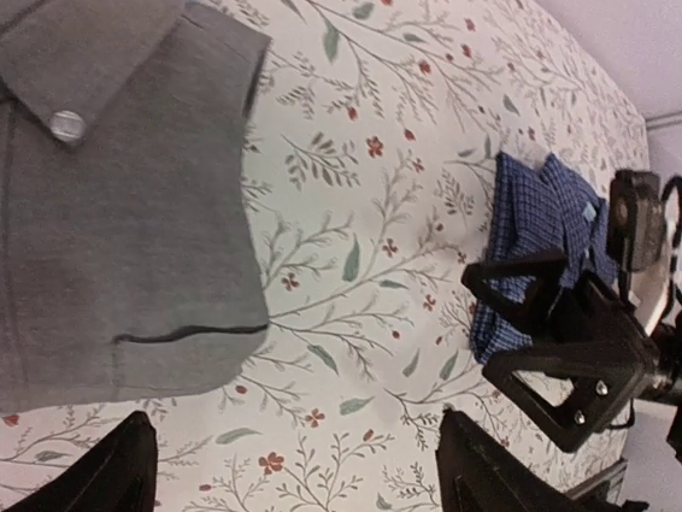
Where would you grab the shirt near (87, 274), its left or right side, to pull it in toward the middle of the image? Answer: Right
If you pull the shirt near (87, 274) toward the centre of the photo, on which side of it are you, right or left? Answer: Right
If this photo were rotated a quarter turn anticlockwise, which part would the collar near (65, 57) end up in, top or bottom? Answer: Bottom
Should a centred tool travel away from or towards the left side of the frame to grab the collar near (65, 57)? Answer: Towards
